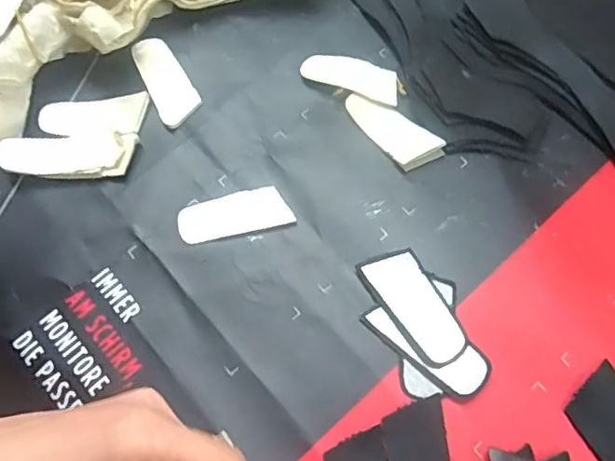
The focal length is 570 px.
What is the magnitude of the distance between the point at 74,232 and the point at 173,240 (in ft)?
0.206

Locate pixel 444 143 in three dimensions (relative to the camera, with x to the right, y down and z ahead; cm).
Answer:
(8.5, -5.4, 35.1)

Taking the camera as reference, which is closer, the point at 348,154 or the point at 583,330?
the point at 583,330

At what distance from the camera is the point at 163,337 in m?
0.335

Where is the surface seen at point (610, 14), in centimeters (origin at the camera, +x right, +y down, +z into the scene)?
(20.7, -14.7, 38.3)

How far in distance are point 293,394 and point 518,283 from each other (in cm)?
14.5

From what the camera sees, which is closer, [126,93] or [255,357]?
[255,357]

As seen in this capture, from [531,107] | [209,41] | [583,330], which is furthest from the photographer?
[209,41]

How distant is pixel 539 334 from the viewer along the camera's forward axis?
0.319 metres

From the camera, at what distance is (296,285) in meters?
0.340

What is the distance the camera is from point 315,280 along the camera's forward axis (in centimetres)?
34.0

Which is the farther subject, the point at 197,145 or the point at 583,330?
the point at 197,145

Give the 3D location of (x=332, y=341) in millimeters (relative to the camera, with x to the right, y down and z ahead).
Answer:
(14, 64, 329)

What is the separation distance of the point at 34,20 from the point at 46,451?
269 mm

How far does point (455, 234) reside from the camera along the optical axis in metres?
0.342

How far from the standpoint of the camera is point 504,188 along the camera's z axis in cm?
34.9

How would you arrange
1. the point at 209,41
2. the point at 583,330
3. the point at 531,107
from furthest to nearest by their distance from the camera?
1. the point at 209,41
2. the point at 531,107
3. the point at 583,330

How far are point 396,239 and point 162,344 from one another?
151mm

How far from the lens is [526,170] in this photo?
1.159 ft

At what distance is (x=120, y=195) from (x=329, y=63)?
16.2cm

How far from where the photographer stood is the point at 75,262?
0.354 metres

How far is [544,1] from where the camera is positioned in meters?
0.376

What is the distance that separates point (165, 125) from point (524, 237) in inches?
9.46
